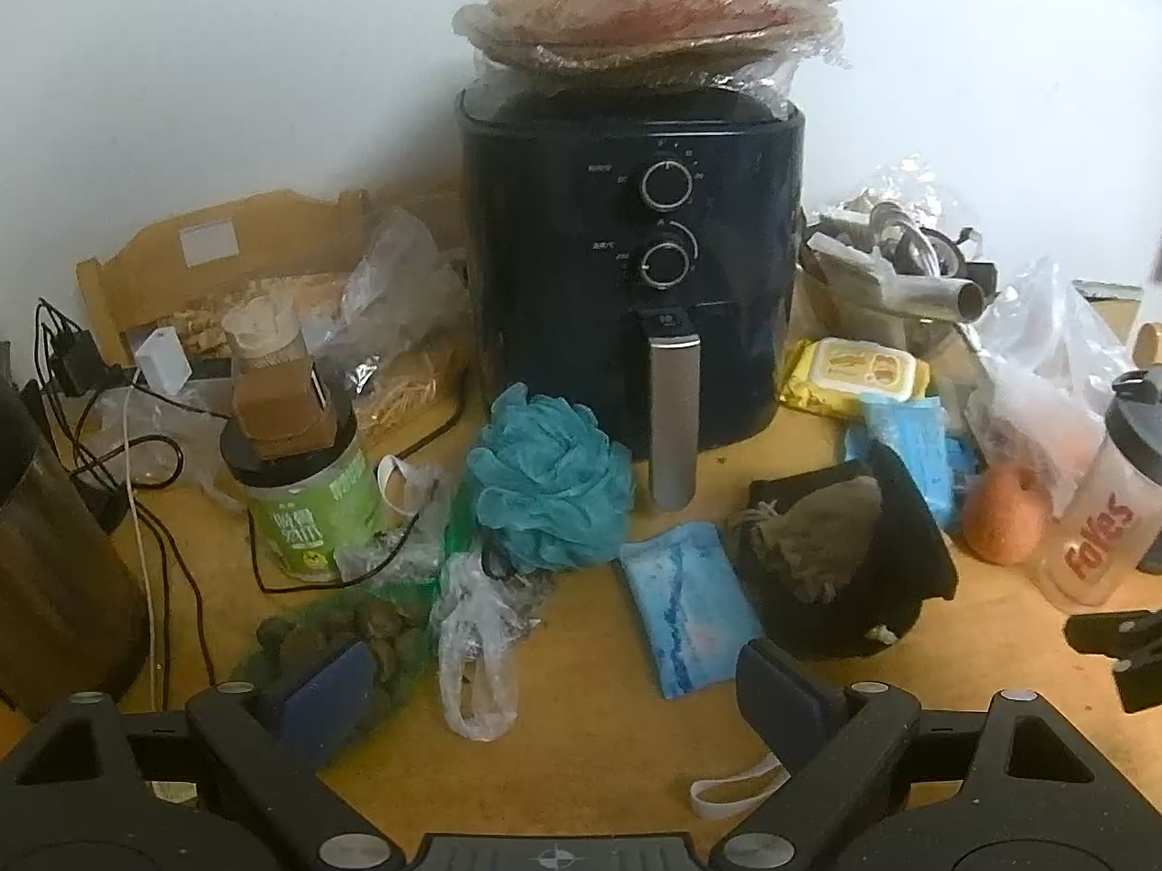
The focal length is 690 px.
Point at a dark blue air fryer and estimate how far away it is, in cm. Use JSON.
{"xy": [629, 221], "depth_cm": 38.3}
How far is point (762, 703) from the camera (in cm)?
11.3
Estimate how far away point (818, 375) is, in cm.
56.2
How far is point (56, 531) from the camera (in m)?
0.35
